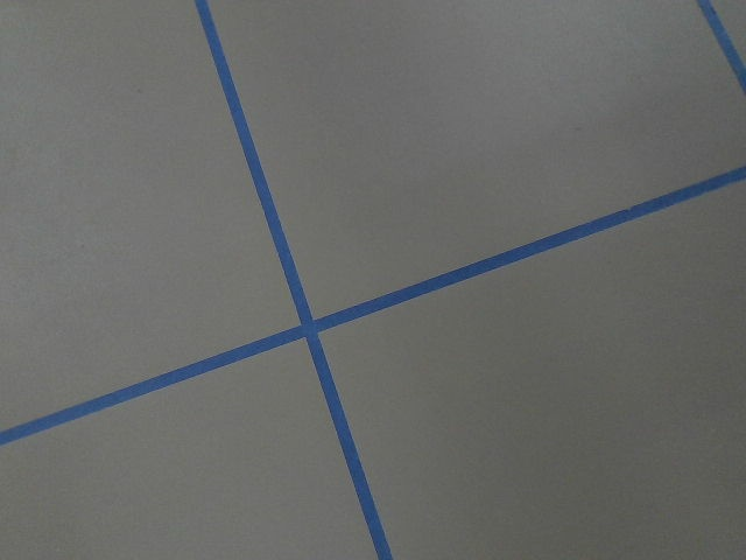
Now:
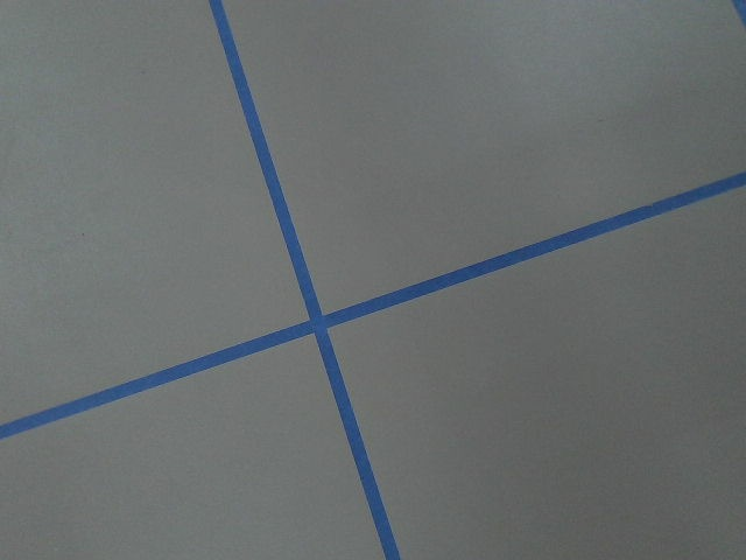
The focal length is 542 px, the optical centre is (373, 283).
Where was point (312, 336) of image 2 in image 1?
[304, 340]
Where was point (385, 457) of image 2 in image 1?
[375, 457]
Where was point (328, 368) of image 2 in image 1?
[319, 370]
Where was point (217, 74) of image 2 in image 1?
[210, 90]
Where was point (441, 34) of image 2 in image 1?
[424, 48]
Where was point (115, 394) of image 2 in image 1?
[114, 399]
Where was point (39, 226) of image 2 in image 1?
[40, 239]
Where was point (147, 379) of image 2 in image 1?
[145, 384]
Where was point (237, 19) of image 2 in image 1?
[228, 37]
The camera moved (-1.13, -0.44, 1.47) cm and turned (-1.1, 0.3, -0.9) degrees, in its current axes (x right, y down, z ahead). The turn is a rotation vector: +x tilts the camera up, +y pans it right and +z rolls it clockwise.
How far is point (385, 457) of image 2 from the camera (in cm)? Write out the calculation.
In image 1: (375, 457)
Lens distortion: small
Without the rotation = (375, 457) rotated by (1.1, -0.3, 0.9) degrees = (370, 446)
Parallax in x = 370 - 385 = -15 px
Pixels from centre = 370 - 373 = -3 px
Depth = (focal length * move right - pixels from centre * move ahead) / parallax = (542 * (-1.13) - (-3) * 1.47) / (-15) = (-612.46 - (-4.41)) / (-15) = -608.05 / (-15) = 40.5 cm
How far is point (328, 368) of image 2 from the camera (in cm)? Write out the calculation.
In image 1: (319, 370)
Lens distortion: small
Without the rotation = (319, 370) rotated by (1.1, -0.3, 0.9) degrees = (315, 359)
Parallax in x = 315 - 328 = -13 px
Pixels from centre = 315 - 373 = -58 px
Depth = (focal length * move right - pixels from centre * move ahead) / parallax = (542 * (-1.13) - (-58) * 1.47) / (-13) = (-612.46 - (-85.26)) / (-13) = -527.2 / (-13) = 40.6 cm
